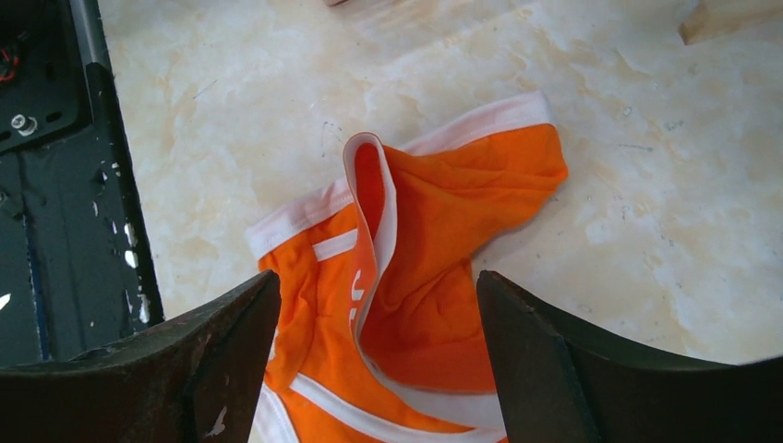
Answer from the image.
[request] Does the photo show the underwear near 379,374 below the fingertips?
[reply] yes
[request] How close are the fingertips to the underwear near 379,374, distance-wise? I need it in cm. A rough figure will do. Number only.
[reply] 5
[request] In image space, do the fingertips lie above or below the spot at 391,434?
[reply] above
